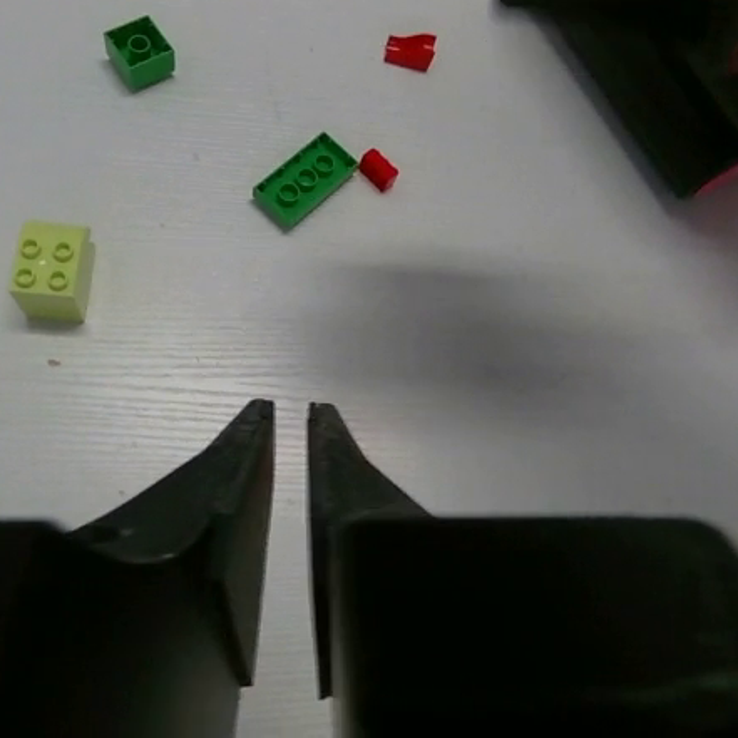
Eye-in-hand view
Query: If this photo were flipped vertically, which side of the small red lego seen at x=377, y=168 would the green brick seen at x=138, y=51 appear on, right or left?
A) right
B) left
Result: B)
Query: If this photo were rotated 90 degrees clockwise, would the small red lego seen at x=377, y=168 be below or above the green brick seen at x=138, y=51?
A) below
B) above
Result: A)
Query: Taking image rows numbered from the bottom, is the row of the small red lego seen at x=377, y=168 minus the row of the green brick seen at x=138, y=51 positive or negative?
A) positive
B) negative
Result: B)
